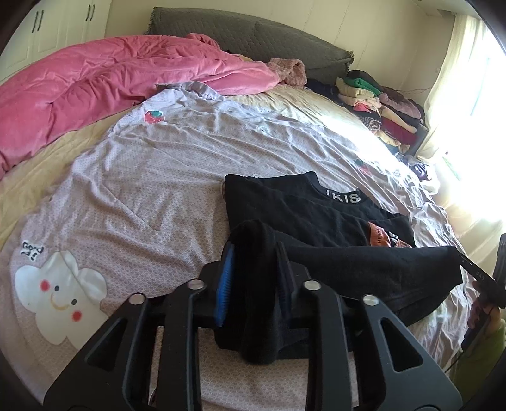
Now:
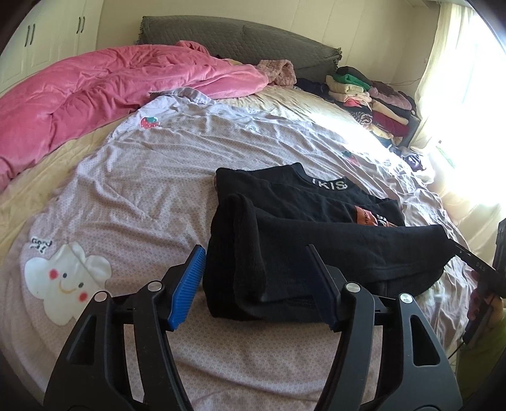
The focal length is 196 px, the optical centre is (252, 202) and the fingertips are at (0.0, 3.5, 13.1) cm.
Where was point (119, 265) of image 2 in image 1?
[115, 283]
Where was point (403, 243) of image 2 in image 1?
[421, 268]
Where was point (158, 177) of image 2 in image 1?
[160, 180]
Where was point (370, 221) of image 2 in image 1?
[383, 240]
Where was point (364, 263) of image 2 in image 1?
[383, 294]
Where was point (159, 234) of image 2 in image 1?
[159, 249]
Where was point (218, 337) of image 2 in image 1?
[225, 367]
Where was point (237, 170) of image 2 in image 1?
[248, 177]
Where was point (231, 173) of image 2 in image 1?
[242, 180]
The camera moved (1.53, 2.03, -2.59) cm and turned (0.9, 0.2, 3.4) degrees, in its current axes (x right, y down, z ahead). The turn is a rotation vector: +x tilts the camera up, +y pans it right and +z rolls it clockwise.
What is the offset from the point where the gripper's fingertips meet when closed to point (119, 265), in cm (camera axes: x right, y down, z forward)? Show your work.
Same point in image 1: (115, 283)
Lens distortion: too large to triangulate
Depth by eye ~ 16.8 cm
Right of the camera ~ -14.5 cm
Down from the camera ~ 6.9 cm
From the fingertips = (right, down, depth) - fingertips = (-14.5, 6.9, 16.8) - (0.0, 3.5, 13.1) = (-14.5, 3.4, 3.7) cm
Is that point where the fingertips would close? no
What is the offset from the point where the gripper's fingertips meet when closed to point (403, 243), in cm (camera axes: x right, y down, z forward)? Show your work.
Same point in image 1: (421, 268)
Lens distortion: too large to triangulate
Depth by eye ~ 21.3 cm
Right of the camera ~ 21.5 cm
Down from the camera ~ 5.9 cm
From the fingertips = (right, down, depth) - fingertips = (21.5, 5.9, 21.3) - (0.0, 3.5, 13.1) = (21.5, 2.4, 8.2) cm
Is that point where the fingertips would close? no
